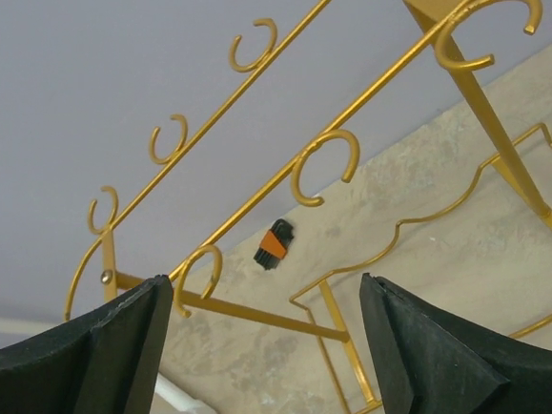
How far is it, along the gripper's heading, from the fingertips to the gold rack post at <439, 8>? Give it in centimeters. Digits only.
7.7
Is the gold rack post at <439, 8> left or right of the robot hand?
right
